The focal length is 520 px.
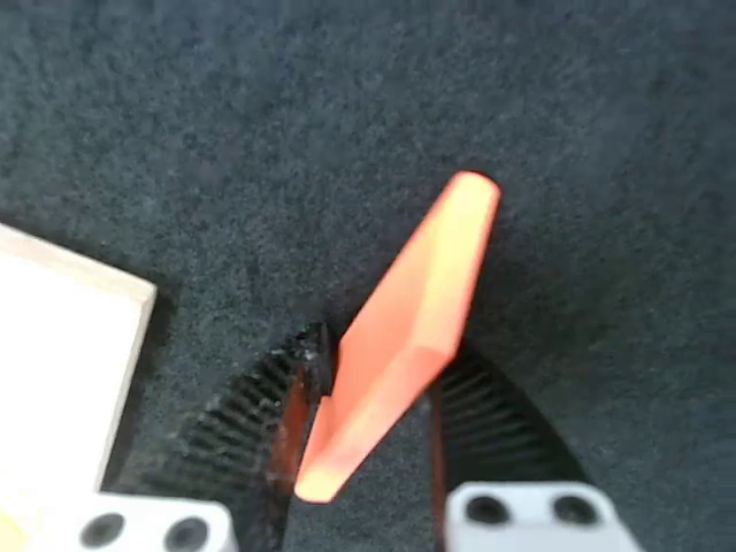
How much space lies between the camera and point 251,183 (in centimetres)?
10.5

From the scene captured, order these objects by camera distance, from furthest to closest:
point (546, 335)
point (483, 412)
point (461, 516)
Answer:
point (546, 335), point (483, 412), point (461, 516)

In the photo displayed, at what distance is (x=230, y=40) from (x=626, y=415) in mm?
123

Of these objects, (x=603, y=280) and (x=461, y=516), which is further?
(x=603, y=280)

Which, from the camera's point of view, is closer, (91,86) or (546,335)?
(91,86)

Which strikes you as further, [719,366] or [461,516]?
[719,366]

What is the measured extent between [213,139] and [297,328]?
0.05 metres

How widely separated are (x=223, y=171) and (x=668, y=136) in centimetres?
8.5

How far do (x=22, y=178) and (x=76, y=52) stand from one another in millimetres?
30

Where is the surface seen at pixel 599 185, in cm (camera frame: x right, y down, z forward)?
(4.7, -1.6, 10.3)

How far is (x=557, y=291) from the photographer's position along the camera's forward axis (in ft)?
0.38

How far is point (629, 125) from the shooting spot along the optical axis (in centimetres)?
9.8

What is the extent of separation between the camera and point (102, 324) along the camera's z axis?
11.8 centimetres

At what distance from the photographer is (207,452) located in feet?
0.29

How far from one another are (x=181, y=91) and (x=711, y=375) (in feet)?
0.43

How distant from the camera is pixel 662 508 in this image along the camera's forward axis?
5.73 inches

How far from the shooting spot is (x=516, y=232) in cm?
10.8

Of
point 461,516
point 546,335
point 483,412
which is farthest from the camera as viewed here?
point 546,335

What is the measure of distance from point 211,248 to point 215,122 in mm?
27

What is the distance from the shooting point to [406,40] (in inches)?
3.63

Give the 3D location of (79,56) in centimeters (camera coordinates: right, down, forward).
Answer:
(-5.1, -3.8, 9.5)

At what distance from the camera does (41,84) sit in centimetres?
9.8

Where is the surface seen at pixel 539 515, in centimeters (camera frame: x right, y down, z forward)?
(2.5, 3.5, 7.4)
